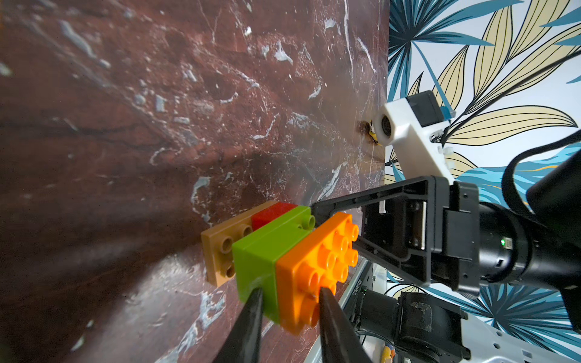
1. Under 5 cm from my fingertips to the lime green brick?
yes
